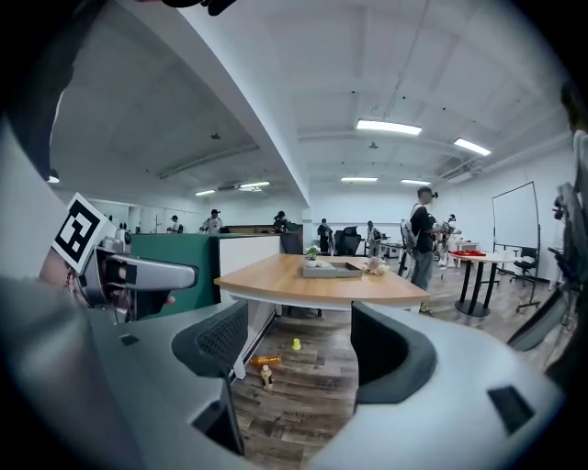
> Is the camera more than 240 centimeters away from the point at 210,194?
yes
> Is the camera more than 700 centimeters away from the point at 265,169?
no
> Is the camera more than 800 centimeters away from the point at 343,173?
no
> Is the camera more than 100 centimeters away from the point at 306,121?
yes
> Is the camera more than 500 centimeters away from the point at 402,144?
no
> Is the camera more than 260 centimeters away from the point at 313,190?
yes
